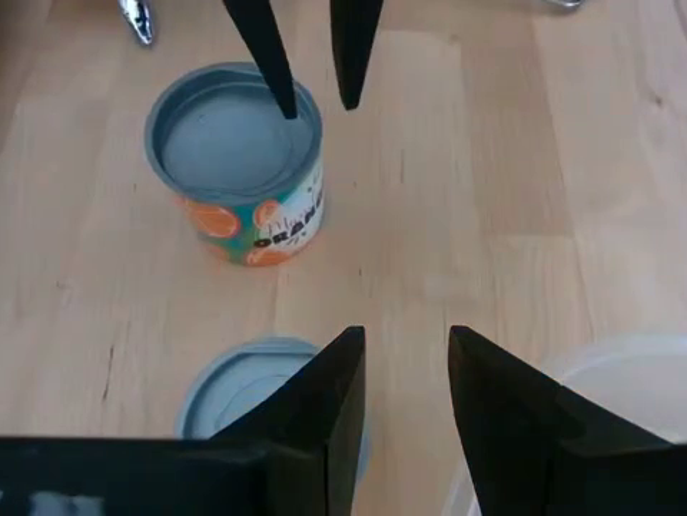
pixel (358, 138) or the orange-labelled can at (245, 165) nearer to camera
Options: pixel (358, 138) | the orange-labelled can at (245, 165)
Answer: the orange-labelled can at (245, 165)
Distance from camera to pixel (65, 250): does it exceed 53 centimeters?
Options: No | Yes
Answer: No
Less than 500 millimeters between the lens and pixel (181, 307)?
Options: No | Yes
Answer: Yes
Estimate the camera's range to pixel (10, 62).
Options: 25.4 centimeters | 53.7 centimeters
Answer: 25.4 centimeters
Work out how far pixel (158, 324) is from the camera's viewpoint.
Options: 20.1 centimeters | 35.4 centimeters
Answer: 20.1 centimeters
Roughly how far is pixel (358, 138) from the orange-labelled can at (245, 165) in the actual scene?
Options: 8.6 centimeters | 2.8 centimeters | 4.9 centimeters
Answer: 8.6 centimeters
